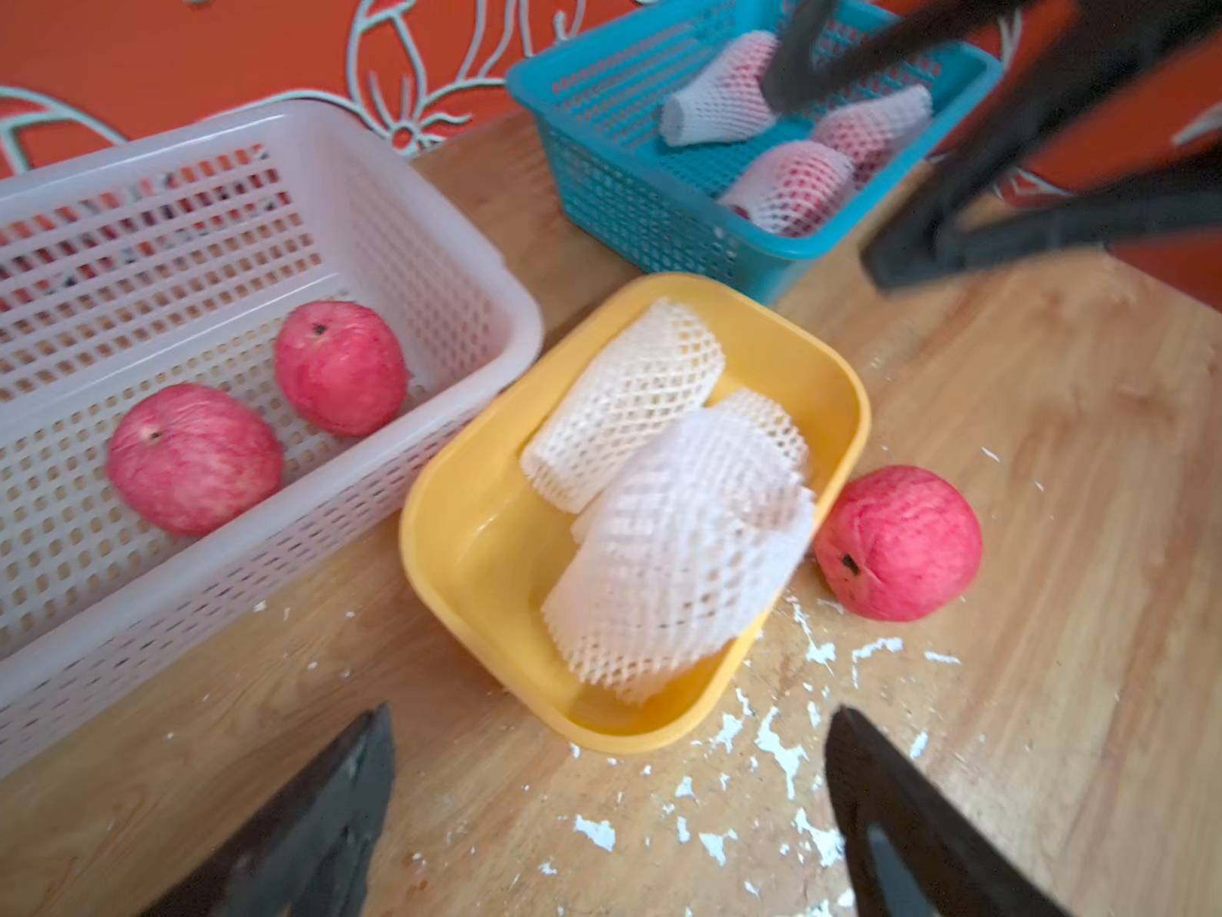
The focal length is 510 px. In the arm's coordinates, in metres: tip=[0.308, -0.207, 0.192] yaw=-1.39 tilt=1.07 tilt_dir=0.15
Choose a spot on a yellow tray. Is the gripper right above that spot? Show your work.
Yellow tray: at (486, 539)
Spot straight below the gripper: (591, 785)
Error right in the picture ~ -0.061 m
Error up in the picture ~ 0.112 m
Picture right, in the arm's axes = (cos(yaw), sin(yaw)) = (cos(-1.39), sin(-1.39)) = (0.180, -0.984)
Picture up, in the arm's axes = (-sin(yaw), cos(yaw)) = (0.984, 0.180)
Move = error right * picture right + error up * picture up = -0.061 * (0.180, -0.984) + 0.112 * (0.984, 0.180) = (0.099, 0.080) m
New position = tip + move = (0.308, -0.207) + (0.099, 0.080) = (0.407, -0.127) m
Distance to move = sqrt(0.099**2 + 0.080**2) = 0.127 m
Lined up (within 0.02 m)? 0.127 >= 0.02, so no
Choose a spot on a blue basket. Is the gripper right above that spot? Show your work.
Blue basket: at (638, 189)
Spot straight below the gripper: (591, 785)
Error right in the picture ~ 0.025 m
Error up in the picture ~ 0.315 m
Picture right, in the arm's axes = (cos(yaw), sin(yaw)) = (cos(-1.39), sin(-1.39)) = (0.180, -0.984)
Picture up, in the arm's axes = (-sin(yaw), cos(yaw)) = (0.984, 0.180)
Move = error right * picture right + error up * picture up = 0.025 * (0.180, -0.984) + 0.315 * (0.984, 0.180) = (0.314, 0.032) m
New position = tip + move = (0.308, -0.207) + (0.314, 0.032) = (0.622, -0.175) m
Distance to move = sqrt(0.314**2 + 0.032**2) = 0.316 m
Lined up (within 0.02 m)? 0.316 >= 0.02, so no
